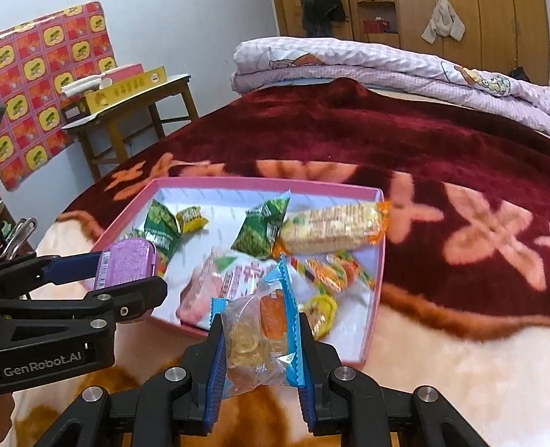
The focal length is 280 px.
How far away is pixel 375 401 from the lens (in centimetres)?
6.1

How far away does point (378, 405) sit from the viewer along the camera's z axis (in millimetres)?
59

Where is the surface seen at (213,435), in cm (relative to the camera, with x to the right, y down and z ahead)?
(-4.0, 14.0, 14.2)

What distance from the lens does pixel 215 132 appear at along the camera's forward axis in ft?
1.905

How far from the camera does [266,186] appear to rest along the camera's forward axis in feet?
0.989

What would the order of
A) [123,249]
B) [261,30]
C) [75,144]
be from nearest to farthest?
[123,249] → [75,144] → [261,30]

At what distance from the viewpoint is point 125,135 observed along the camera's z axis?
144.0cm

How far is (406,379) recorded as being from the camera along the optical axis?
15.3 cm

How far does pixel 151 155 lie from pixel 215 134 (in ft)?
0.467

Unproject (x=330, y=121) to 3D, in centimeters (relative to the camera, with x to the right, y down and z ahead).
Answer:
(11.3, -20.7, 53.0)

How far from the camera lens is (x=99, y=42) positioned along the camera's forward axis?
3.599 feet

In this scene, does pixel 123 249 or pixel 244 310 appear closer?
pixel 244 310

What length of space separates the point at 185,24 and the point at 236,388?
2.344 metres

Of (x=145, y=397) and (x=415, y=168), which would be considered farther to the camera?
(x=415, y=168)

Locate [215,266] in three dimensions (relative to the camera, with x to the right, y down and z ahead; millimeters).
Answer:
(-46, 33, 209)

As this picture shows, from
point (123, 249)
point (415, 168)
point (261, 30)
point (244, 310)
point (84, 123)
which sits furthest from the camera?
point (261, 30)

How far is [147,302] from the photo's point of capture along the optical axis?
0.140 meters

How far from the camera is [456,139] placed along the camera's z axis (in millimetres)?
449

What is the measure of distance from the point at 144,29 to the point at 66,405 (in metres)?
2.012

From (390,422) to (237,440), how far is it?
0.130 m

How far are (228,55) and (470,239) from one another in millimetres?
2589

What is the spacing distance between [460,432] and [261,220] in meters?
0.206

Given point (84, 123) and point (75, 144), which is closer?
point (84, 123)
